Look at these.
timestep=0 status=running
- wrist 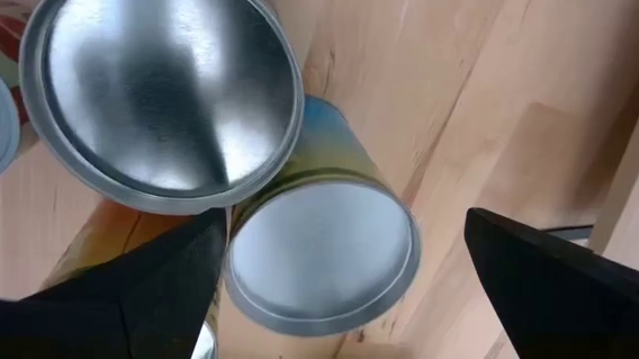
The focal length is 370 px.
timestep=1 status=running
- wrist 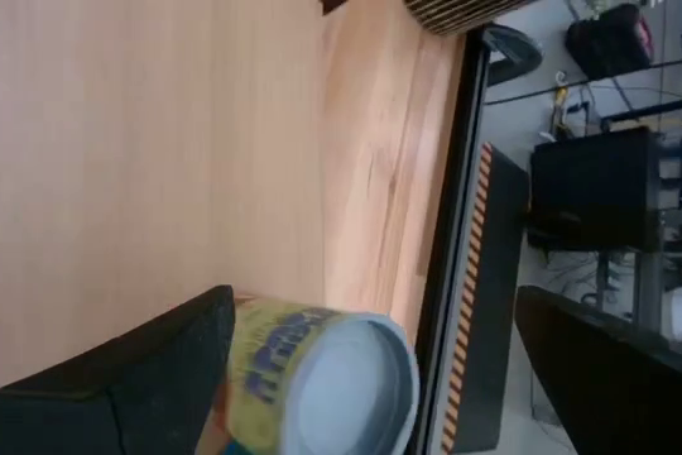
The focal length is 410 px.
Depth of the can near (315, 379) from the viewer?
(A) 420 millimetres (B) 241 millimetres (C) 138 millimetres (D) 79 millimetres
C
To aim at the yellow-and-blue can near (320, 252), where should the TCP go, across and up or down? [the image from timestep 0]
9 millimetres to the left; 9 millimetres down
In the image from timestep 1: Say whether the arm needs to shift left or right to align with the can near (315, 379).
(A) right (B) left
B
